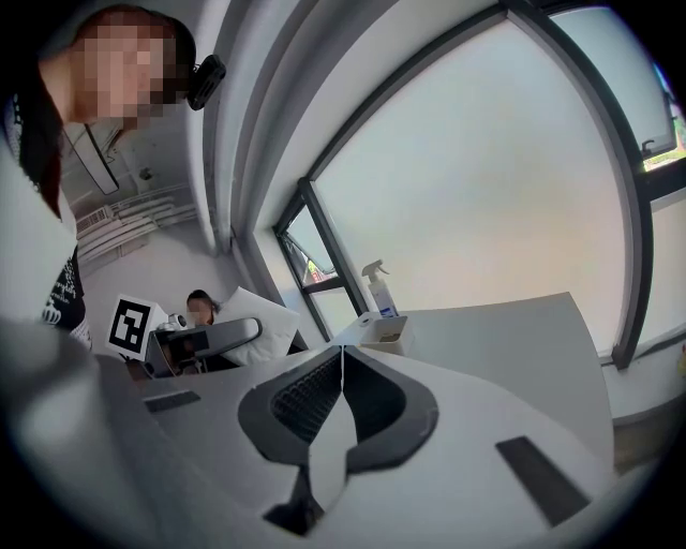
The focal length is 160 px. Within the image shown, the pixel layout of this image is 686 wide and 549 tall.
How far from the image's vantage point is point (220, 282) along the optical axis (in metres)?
2.20

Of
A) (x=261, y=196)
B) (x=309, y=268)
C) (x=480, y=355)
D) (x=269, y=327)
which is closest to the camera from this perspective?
(x=269, y=327)

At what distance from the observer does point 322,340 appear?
194.8 centimetres

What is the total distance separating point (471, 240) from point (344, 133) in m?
0.88

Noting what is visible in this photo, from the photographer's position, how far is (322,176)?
1.13 meters

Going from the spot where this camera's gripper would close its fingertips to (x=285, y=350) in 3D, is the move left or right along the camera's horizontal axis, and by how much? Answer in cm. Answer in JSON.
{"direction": "left", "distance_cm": 6.0}

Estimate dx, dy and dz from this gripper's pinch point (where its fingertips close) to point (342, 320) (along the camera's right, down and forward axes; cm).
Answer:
(-0.8, 48.0, 157.5)

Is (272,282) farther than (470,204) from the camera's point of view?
Yes

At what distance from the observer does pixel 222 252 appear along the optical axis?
2.28 metres

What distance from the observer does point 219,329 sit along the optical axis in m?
0.14

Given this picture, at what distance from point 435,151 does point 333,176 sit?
694mm

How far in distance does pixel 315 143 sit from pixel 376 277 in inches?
34.28

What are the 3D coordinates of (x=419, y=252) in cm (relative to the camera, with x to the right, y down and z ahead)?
(41.5, -9.6, 84.0)

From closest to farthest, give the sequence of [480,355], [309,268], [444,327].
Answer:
1. [480,355]
2. [444,327]
3. [309,268]

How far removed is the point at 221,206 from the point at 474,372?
5.996 ft

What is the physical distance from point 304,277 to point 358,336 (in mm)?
1459

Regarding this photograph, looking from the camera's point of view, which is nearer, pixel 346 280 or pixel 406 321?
pixel 406 321

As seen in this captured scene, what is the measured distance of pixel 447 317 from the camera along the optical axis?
450 mm

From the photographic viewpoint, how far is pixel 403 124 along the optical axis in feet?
2.00

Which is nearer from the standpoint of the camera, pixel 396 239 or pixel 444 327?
pixel 444 327

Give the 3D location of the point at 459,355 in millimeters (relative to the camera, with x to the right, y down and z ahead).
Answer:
(259, 192, 294)

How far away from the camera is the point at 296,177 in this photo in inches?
43.16

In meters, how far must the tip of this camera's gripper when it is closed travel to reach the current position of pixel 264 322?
0.11

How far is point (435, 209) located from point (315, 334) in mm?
1819

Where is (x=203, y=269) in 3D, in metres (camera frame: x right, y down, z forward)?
(-2.208, -0.005, 2.077)

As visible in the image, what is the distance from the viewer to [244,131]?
726 mm

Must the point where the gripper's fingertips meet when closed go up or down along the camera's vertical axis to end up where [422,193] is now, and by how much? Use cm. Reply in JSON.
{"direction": "up", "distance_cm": 42.7}
